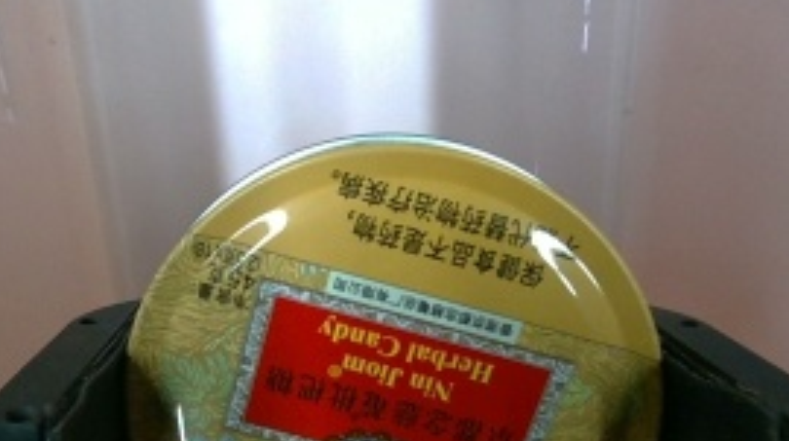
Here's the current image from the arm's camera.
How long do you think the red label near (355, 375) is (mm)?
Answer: Approx. 31 mm.
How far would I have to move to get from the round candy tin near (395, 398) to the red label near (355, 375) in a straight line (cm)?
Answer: Approx. 0.5 cm.
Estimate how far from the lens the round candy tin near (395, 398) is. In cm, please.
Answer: Approx. 7.0 cm.
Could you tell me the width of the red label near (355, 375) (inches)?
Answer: Approx. 0.5 in.
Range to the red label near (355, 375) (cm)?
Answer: Approx. 7.0 cm.
